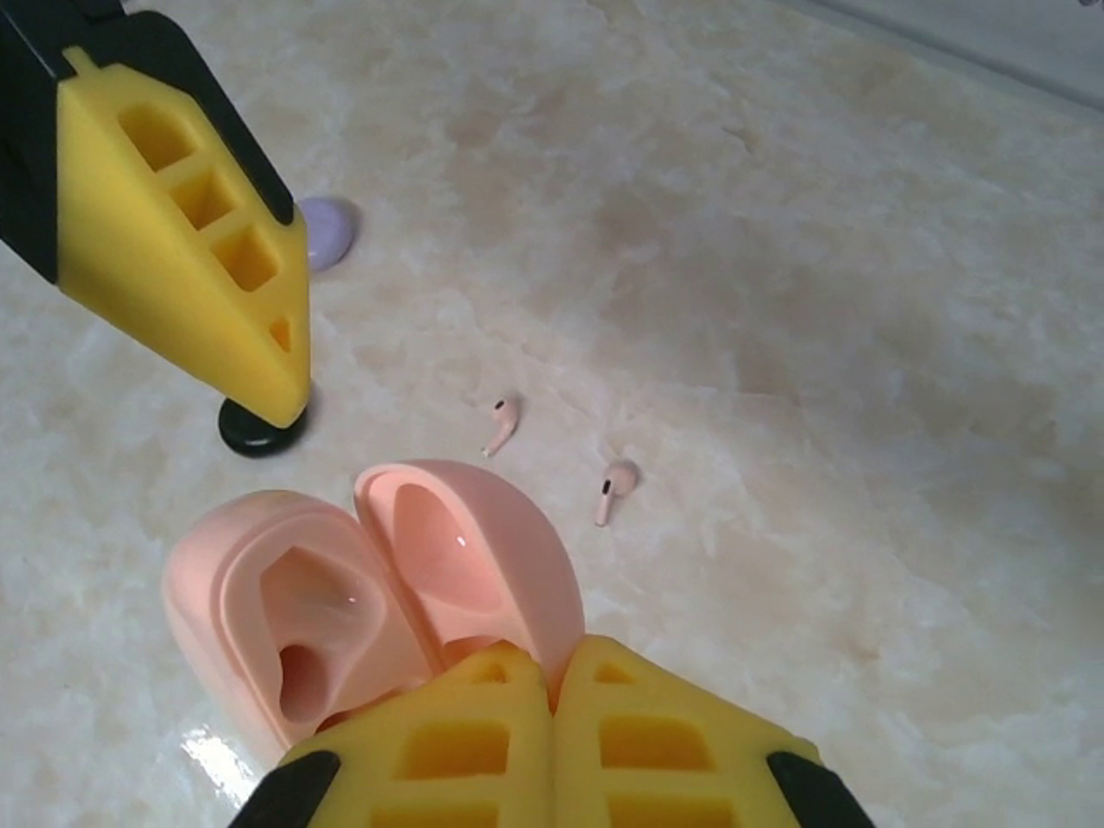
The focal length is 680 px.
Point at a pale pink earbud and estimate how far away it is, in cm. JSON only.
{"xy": [508, 413], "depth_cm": 36.7}
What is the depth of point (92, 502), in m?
0.391
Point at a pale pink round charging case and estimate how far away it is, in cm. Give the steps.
Position in the image: (313, 613)
Edges: (182, 647), (566, 557)
Size in pixels = √((566 − 182)² + (647 − 557)²) = 394 px
True size ≈ 4.6 cm
Depth = focal length × true size / size in pixels = 680 × 4.6 / 394 = 7.9 cm
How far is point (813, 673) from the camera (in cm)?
31.1
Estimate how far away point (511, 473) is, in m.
0.365
